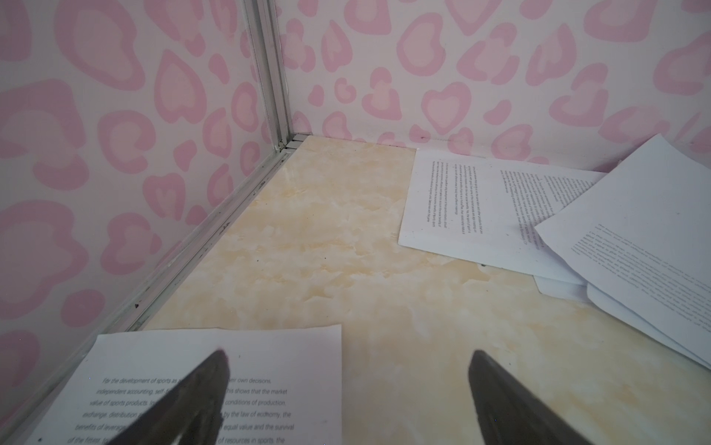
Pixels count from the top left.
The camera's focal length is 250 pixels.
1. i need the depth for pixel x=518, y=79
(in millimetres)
The camera is 357 mm from pixel x=518, y=79.
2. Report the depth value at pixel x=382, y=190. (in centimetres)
Estimated at 33.7 cm.
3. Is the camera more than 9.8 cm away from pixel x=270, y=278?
yes
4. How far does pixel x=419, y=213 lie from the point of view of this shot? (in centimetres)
Depth: 30.2 cm.
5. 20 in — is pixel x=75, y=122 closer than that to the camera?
yes
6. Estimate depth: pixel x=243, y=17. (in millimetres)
Somewhere near 369 mm.
